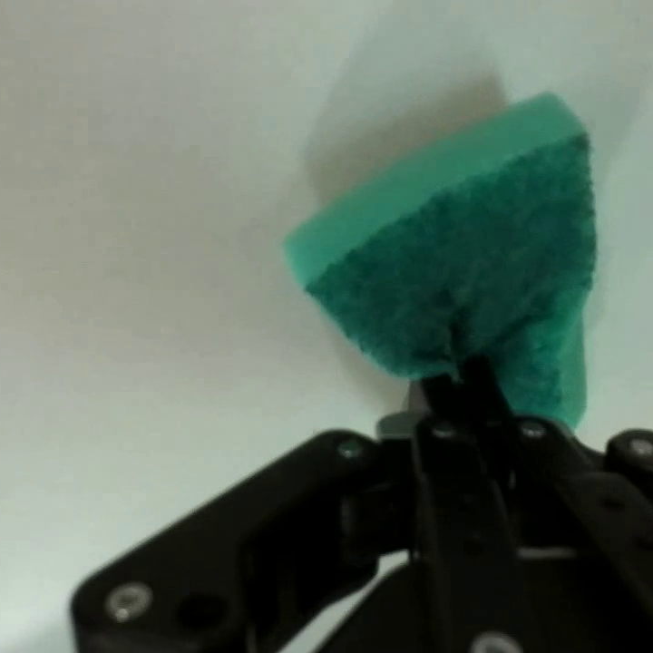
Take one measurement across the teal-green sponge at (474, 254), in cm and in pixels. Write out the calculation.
Real size: about 6.9 cm
Edge pixels: (287, 240), (596, 264)
Size in the image = sqrt((596 - 287)^2 + (264 - 240)^2) = 310 px
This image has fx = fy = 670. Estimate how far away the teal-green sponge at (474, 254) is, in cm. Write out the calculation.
Distance = focal length * real size / size in the image = 670 * 6.9 / 310 = 14.9 cm
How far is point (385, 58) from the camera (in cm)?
14.2
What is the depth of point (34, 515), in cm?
17.8
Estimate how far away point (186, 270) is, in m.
0.15
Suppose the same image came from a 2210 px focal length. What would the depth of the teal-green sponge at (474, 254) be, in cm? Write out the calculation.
Distance = focal length * real size / size in the image = 2210 * 6.9 / 310 = 49.2 cm
